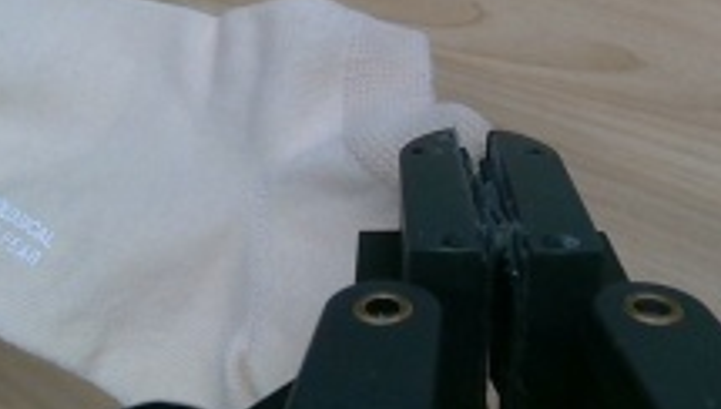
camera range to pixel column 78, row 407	0.18 meters
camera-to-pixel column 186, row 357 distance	0.12 meters
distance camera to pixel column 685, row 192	0.18 meters
